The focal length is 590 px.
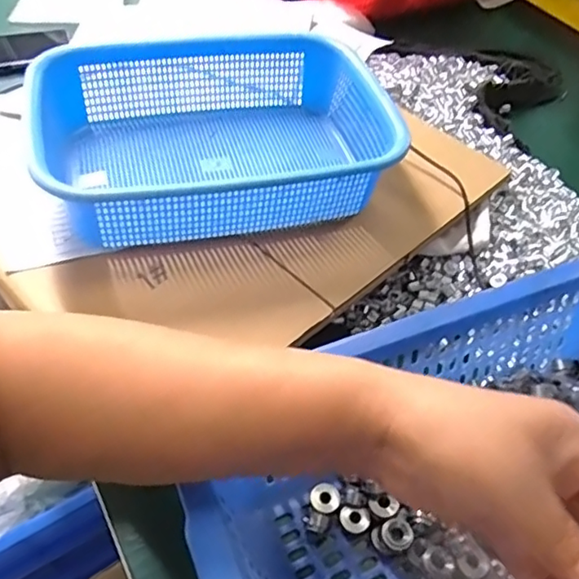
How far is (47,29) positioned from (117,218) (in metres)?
0.546

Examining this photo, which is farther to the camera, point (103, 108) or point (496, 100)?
point (496, 100)

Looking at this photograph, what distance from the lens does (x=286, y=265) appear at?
0.463m

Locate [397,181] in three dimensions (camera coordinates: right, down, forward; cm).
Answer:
(9.6, -9.6, 52.0)

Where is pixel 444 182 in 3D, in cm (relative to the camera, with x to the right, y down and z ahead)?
(13.9, -9.7, 53.1)

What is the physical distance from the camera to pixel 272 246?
475 millimetres

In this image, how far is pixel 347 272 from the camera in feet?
1.507

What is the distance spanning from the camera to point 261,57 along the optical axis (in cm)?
55.1

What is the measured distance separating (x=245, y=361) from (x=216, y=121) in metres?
0.360

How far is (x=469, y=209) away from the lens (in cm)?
53.1

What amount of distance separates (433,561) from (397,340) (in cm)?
14.1

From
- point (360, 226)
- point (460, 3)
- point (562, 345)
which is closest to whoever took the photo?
point (562, 345)

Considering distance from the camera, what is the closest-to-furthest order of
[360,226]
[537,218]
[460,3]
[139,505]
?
[139,505] < [360,226] < [537,218] < [460,3]

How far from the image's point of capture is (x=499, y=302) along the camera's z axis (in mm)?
386

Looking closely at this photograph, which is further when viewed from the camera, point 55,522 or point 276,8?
point 55,522

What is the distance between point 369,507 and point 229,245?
0.220m

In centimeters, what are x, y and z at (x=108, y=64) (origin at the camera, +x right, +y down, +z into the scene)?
(-15.9, -19.8, 51.7)

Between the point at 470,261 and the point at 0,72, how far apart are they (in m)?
0.621

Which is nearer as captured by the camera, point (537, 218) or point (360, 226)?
point (360, 226)

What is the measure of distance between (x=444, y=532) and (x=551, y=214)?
32.7cm

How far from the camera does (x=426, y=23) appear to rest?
0.860 m

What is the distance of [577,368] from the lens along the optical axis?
439 mm

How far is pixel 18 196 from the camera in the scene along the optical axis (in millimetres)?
670
